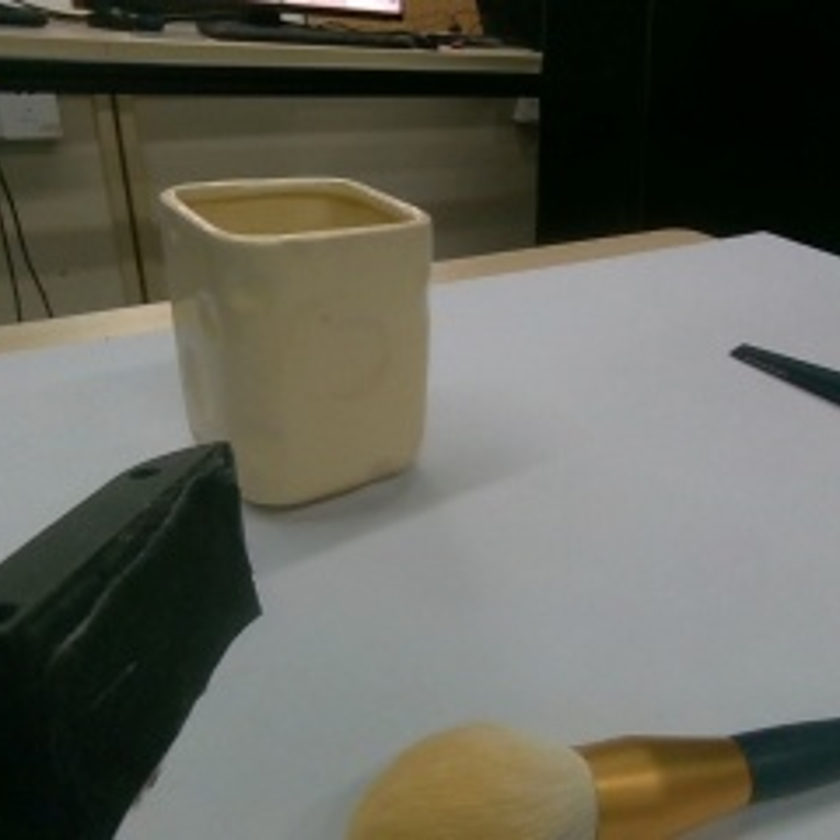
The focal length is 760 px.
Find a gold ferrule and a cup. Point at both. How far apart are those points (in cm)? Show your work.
Gold ferrule: at (670, 782), depth ~ 18.0 cm
Cup: at (295, 253), depth ~ 24.5 cm
Difference in the image plane ~ 17.7 cm
Depth difference = 24.5 - 18.0 = 6.5 cm
Straight-line distance = sqrt(difference in the image plane**2 + depth difference**2) = sqrt(17.7**2 + 6.5**2) = 18.9 cm
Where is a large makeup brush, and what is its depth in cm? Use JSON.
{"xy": [481, 782], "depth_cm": 16.0}
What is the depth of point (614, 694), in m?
0.23
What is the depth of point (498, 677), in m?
0.23
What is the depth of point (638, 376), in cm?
43.5
